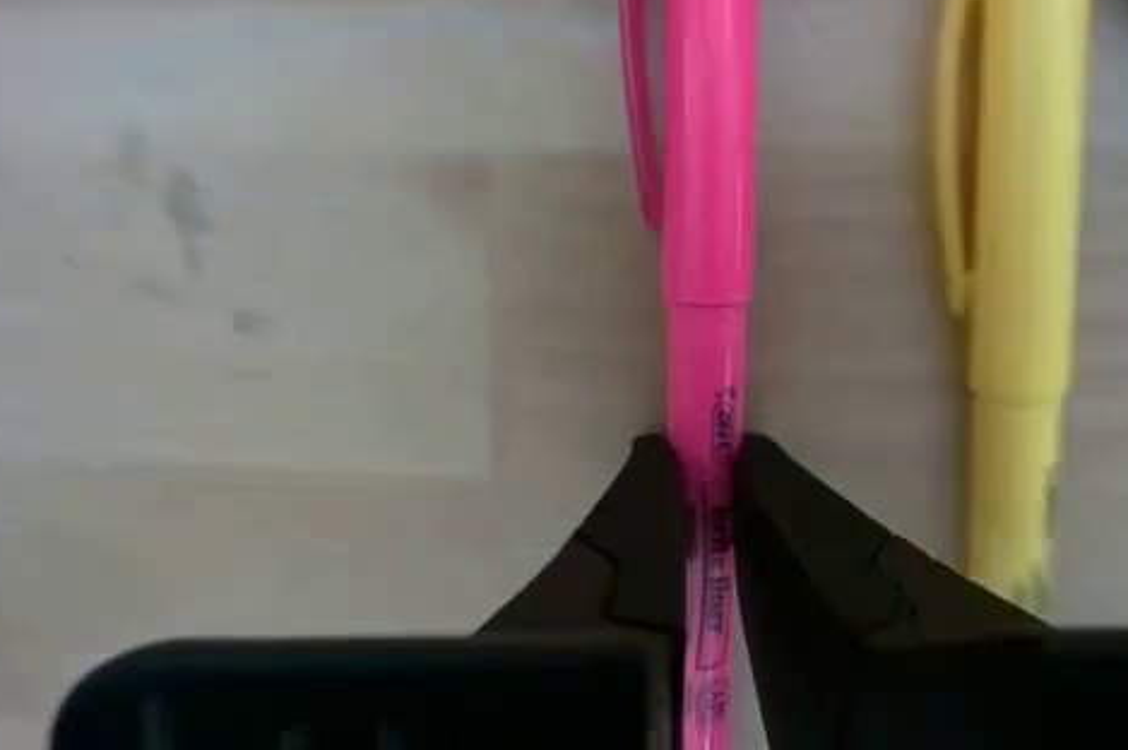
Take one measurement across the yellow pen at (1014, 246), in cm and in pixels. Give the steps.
Real size ≈ 1.5 cm
Edges: (936, 243), (1077, 249)
Size in the image = √((1077 − 936)² + (249 − 243)²) = 141 px
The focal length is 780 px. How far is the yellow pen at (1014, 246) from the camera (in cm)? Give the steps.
Distance from the camera = focal length × real size / size in the image = 780 × 1.5 / 141 = 8.3 cm
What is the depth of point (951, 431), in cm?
9.5
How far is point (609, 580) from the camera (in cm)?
6.6
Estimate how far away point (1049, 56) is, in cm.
8.4
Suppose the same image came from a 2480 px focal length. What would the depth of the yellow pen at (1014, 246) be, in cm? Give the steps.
Distance from the camera = focal length × real size / size in the image = 2480 × 1.5 / 141 = 26.4 cm
